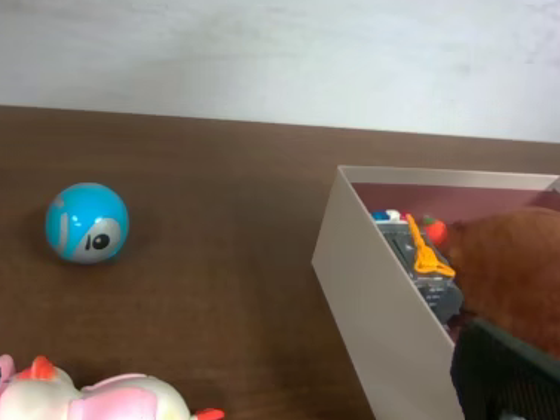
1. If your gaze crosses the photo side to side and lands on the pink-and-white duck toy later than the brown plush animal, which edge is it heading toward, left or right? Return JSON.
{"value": "left"}
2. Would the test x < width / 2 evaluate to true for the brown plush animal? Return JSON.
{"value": "no"}
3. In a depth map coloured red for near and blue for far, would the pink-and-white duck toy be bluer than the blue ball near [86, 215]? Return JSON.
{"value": "no"}
